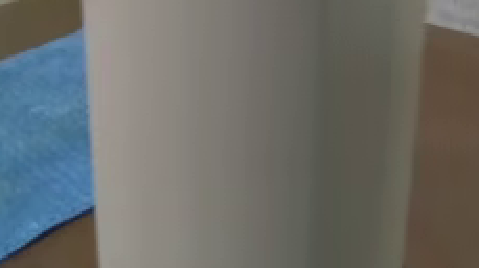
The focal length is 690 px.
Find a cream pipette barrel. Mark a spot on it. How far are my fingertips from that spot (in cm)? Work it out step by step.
Where the fingertips would meet: at (245, 244), depth: about 9.9 cm
Cream pipette barrel: at (260, 11), depth: about 4.7 cm
Forward = object depth - fingertip depth = 4.7 - 9.9 = -5.2 cm
Right of the fingertips: about 0.1 cm
Down from the fingertips: about -3.2 cm
Total distance = sqrt(forward^2 + right^2 + down^2) = sqrt((-5.2)^2 + 0.1^2 + (-3.2)^2) = 6.1 cm
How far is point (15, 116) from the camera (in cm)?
56.5
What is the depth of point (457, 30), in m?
0.597
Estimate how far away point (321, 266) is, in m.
0.054
